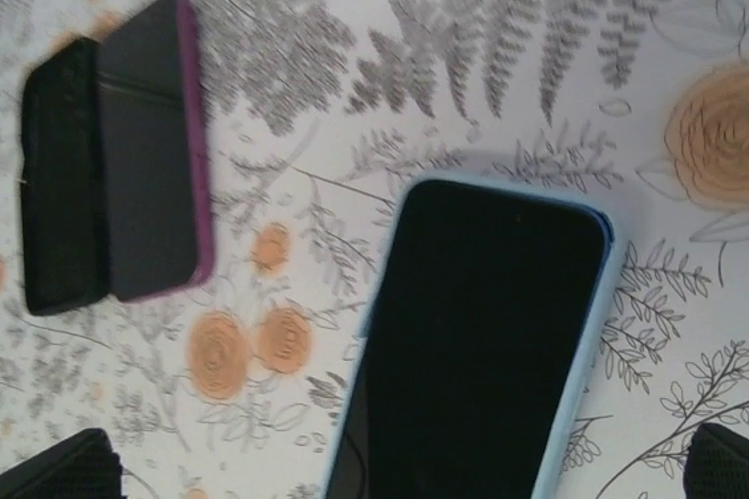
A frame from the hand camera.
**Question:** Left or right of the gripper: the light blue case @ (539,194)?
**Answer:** Right!

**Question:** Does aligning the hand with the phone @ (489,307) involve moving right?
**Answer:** yes

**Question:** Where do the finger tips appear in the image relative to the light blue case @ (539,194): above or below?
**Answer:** The finger tips appear below the light blue case @ (539,194) in the image.

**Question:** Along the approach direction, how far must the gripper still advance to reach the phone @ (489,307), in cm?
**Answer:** The phone @ (489,307) is 8.2cm ahead.

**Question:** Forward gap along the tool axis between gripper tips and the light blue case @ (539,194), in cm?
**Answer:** 9.4cm forward.

